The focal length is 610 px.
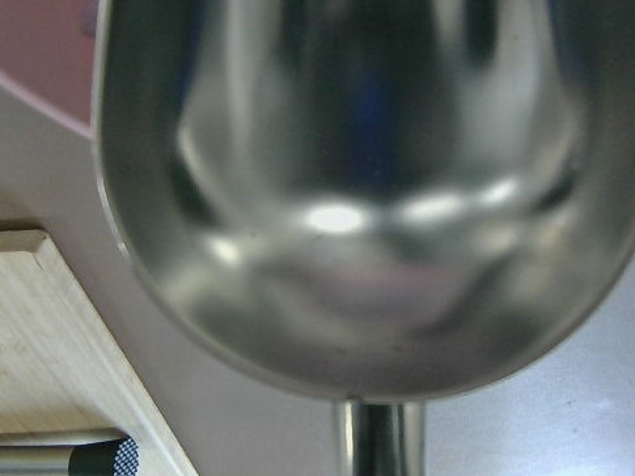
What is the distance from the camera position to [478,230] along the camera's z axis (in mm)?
123

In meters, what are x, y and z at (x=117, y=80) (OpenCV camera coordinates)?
(-0.036, -0.029, 0.109)

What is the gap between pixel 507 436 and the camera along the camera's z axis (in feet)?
1.325

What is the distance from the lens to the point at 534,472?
0.436 m

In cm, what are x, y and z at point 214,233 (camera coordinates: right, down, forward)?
(-2.1, -0.1, 12.0)

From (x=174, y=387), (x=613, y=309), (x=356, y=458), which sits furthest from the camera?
(x=174, y=387)

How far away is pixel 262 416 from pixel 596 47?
0.341 meters

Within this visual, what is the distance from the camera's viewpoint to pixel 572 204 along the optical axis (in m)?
0.121

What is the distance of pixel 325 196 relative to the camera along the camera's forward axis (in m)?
0.122

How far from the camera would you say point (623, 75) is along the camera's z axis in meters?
0.116

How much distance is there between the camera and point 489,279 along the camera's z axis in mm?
123

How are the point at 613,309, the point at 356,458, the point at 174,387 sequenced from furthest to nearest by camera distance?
1. the point at 174,387
2. the point at 613,309
3. the point at 356,458

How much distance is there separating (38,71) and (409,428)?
110 mm

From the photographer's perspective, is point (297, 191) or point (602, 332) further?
point (602, 332)

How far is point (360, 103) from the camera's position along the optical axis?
0.121 meters

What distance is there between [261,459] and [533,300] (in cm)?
36.7

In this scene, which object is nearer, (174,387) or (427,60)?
(427,60)

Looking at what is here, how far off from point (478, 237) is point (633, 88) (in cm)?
4.1

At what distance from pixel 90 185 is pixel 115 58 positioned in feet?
0.591

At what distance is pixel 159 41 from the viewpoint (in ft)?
0.370

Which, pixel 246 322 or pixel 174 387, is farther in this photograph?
pixel 174 387

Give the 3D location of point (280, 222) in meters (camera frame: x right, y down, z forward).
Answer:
(-0.007, -0.003, 0.122)

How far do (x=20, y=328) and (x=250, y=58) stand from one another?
269 millimetres
